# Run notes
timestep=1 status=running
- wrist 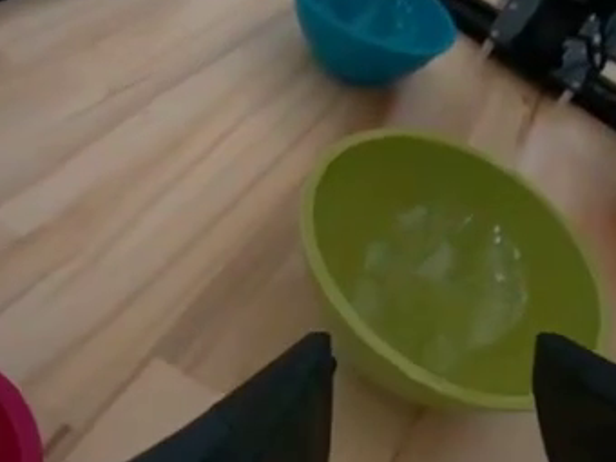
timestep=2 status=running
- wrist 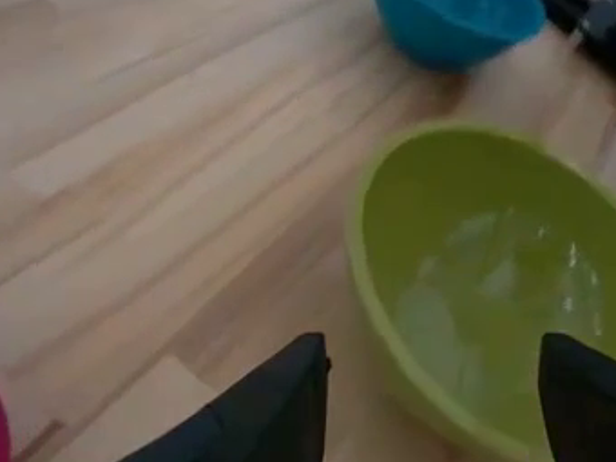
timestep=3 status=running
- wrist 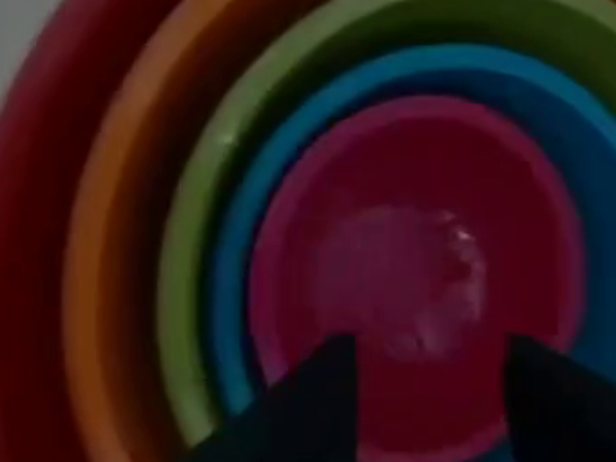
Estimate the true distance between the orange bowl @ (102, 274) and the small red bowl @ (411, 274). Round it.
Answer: about 10 cm
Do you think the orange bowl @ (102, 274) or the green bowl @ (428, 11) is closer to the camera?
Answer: the orange bowl
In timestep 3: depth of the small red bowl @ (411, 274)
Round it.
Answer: about 20 cm
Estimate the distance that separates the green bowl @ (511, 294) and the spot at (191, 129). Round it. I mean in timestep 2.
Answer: about 21 cm
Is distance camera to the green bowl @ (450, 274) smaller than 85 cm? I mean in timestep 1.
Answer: yes
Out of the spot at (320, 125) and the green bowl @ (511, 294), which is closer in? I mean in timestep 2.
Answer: the green bowl @ (511, 294)
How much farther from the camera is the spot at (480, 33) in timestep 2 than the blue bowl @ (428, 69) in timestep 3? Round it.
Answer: 25 cm
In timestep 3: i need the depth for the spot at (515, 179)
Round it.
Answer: about 19 cm
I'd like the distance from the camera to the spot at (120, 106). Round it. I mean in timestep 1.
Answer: about 43 cm
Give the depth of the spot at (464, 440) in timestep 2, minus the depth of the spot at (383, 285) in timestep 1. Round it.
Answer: -16 cm
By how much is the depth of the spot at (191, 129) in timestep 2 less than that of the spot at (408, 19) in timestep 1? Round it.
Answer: 19 cm
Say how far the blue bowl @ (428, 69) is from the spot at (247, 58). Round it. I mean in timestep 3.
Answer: about 5 cm
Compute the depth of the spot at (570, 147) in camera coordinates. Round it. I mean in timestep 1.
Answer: about 59 cm
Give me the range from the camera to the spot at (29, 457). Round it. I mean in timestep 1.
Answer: about 22 cm
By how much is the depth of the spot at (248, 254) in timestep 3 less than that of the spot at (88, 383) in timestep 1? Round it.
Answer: 13 cm
